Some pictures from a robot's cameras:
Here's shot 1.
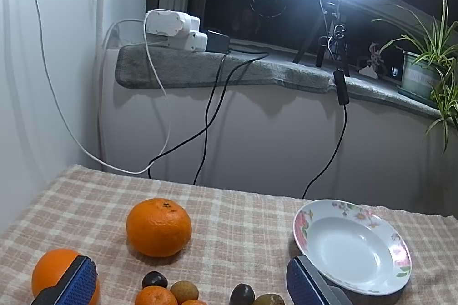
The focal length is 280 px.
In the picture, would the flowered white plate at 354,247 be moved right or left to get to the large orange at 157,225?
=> left
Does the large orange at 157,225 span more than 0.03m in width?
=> yes
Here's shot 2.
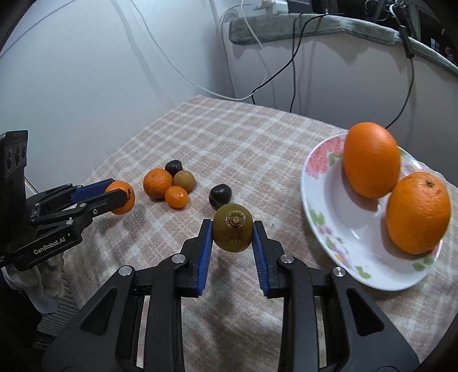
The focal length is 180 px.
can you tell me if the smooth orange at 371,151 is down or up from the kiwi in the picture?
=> up
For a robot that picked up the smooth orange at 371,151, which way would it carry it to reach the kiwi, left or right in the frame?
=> left
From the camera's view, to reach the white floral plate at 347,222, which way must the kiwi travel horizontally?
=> right
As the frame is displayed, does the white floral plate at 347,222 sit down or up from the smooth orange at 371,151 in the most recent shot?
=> down
